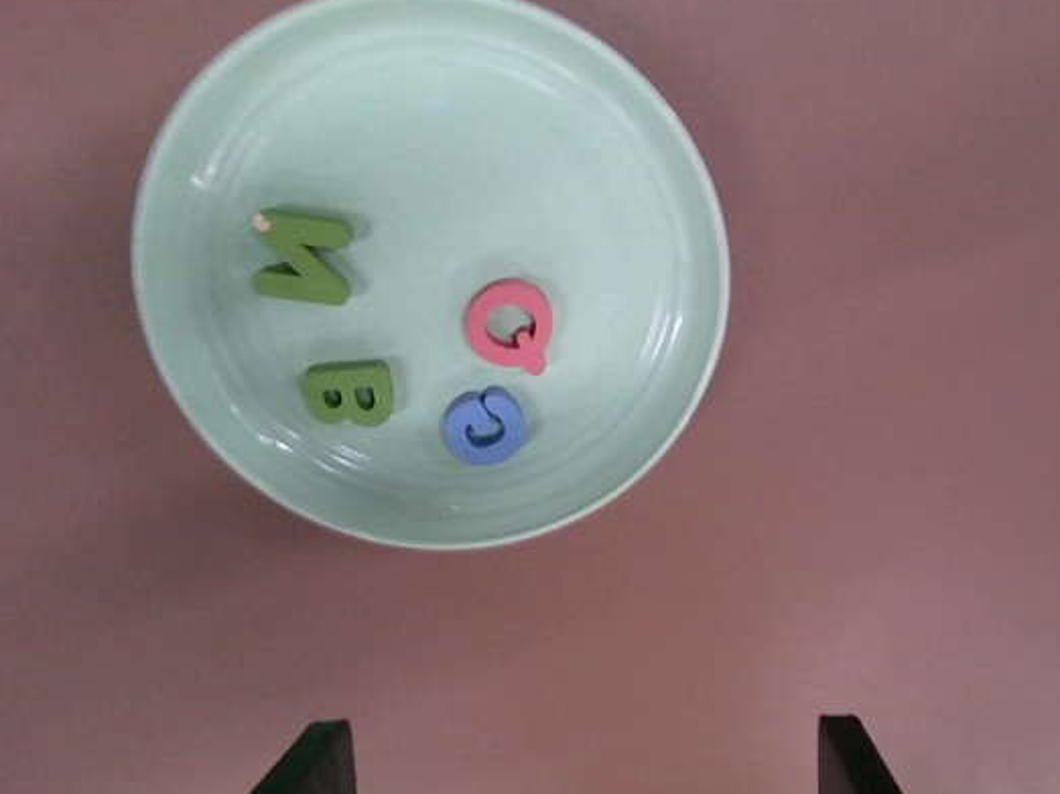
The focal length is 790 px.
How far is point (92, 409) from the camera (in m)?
0.289
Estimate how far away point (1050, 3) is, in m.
0.284
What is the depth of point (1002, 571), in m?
0.414
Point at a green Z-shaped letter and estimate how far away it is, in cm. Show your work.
Position in the image: (305, 279)
Edges: (300, 298), (304, 213)
Size in the image = √((304 − 300)² + (298 − 213)²) = 85 px
Real size ≈ 3.0 cm
Depth = focal length × real size ÷ size in the image = 790 × 3.0 ÷ 85 = 27.9 cm
